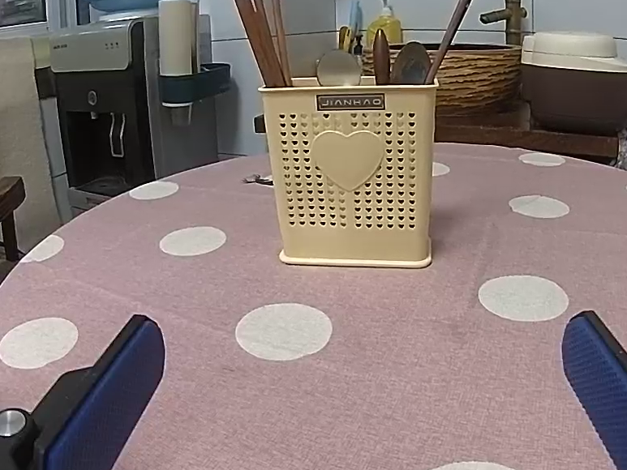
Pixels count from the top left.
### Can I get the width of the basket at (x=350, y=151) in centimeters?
13.0 centimeters

